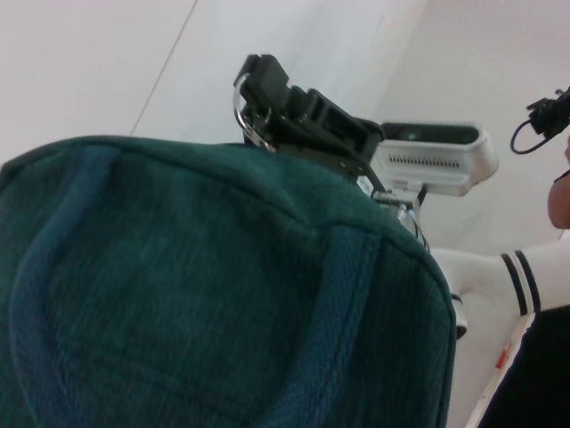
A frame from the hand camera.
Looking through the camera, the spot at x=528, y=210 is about 1.50 m away.
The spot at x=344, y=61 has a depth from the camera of 1.19 m.
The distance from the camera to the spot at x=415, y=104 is 1.56 m.
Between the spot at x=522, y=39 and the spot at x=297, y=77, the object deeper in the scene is the spot at x=522, y=39.
